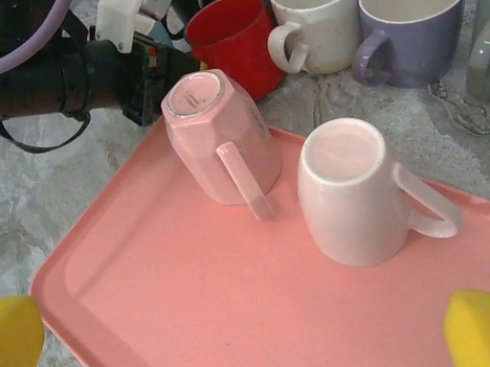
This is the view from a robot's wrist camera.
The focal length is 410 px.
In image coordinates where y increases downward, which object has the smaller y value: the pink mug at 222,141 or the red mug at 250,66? The red mug.
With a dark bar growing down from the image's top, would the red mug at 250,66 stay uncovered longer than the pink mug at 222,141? No.
